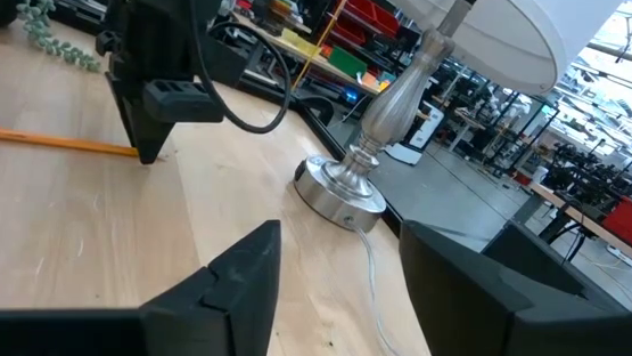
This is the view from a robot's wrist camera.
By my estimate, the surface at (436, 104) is 4.4 m from the camera.
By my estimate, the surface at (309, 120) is 0.8 m from the camera.
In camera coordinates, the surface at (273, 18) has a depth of 2.5 m.
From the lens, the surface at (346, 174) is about 0.5 m away.
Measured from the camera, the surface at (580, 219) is 2.2 m away.
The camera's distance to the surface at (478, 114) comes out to 4.9 m.
